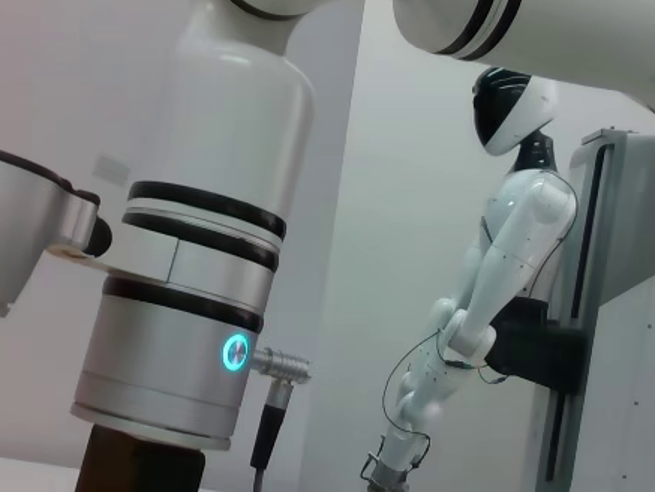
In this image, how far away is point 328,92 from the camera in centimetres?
80.8

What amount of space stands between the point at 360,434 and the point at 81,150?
1.802 meters

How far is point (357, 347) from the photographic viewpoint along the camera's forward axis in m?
2.476

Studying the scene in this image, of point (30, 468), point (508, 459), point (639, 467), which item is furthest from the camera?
point (508, 459)

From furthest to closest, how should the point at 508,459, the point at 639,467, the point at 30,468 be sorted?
the point at 508,459 → the point at 639,467 → the point at 30,468

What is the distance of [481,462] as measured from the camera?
7.437ft

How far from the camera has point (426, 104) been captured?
247.2cm

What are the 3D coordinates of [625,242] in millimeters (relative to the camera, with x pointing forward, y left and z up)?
(1926, -620, 7)

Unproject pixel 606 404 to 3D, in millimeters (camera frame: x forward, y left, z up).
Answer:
(1942, -590, -336)

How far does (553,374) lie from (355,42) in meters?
1.306

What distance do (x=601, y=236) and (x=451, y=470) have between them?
72.2cm

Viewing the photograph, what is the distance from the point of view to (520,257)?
5.962 feet

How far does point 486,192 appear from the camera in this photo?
2.432m

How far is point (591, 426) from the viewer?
76.69 inches

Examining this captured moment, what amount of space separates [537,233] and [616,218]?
219 mm

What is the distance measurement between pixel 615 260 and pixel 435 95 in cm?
76.3

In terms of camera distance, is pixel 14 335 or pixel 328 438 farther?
pixel 328 438

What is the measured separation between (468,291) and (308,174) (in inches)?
52.30

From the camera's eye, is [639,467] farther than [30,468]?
Yes

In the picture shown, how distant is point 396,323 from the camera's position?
2449 mm

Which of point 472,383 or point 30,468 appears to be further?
point 472,383

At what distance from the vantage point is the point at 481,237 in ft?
6.759

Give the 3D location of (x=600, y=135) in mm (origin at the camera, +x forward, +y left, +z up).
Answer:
(1966, -575, 232)
